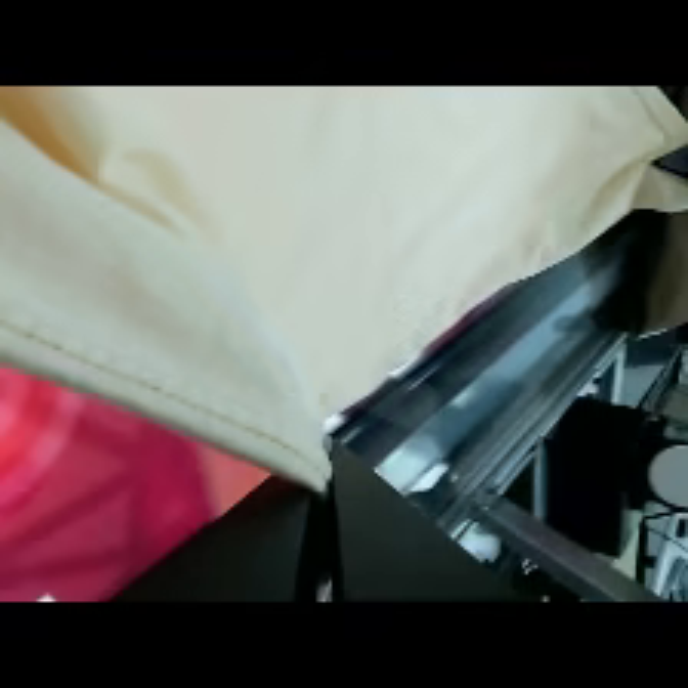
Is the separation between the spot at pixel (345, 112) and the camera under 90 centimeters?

Yes

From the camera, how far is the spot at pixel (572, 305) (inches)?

27.6 inches

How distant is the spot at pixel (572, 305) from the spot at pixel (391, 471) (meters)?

0.311 meters

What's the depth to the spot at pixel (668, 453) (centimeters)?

64.0 centimeters

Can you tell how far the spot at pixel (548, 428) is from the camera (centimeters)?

66.8 centimeters

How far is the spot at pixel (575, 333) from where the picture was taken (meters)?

0.733 meters

